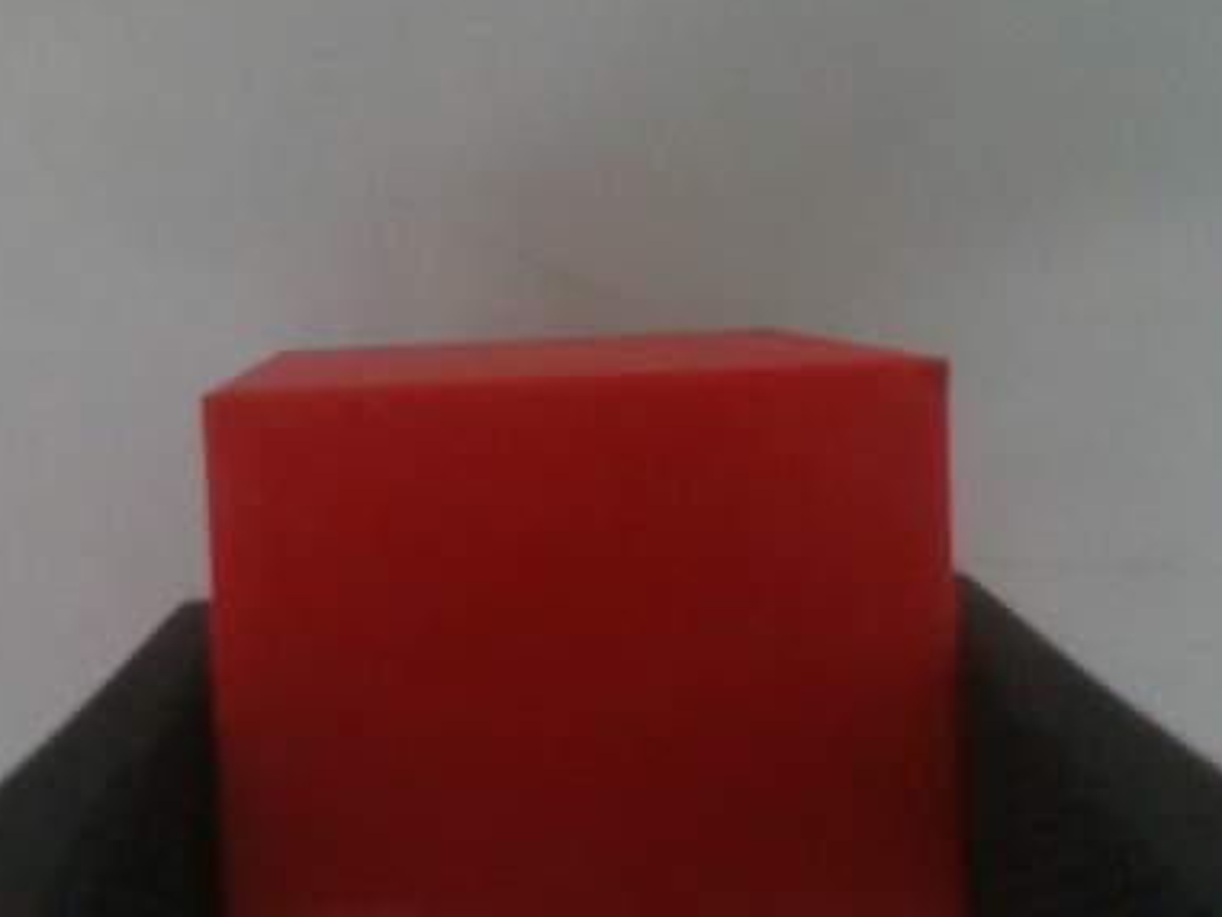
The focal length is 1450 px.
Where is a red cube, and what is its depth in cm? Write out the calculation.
Pixel: (590, 612)
Opposite edges: (213, 639), (952, 619)
Size in pixels = √((952 − 213)² + (639 − 619)²) = 739 px
Physical size ≈ 5.3 cm
Distance = focal length × physical size / size in pixels = 1450 × 5.3 / 739 = 10.4 cm
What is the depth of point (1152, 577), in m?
0.170
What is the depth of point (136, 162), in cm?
16.3
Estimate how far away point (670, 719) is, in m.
0.102
